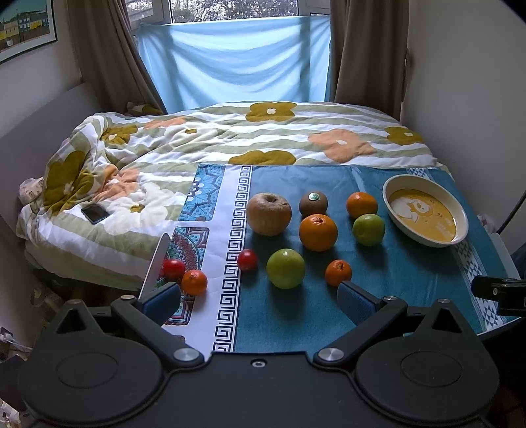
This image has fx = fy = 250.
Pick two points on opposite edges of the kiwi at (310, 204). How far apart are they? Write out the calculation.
Real size ≈ 5.5 cm
Edges: (299, 206), (328, 201)
Size in the image = √((328 − 299)² + (206 − 201)²) = 29 px
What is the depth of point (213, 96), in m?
1.607
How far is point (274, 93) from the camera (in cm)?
160.6
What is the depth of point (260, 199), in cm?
39.4
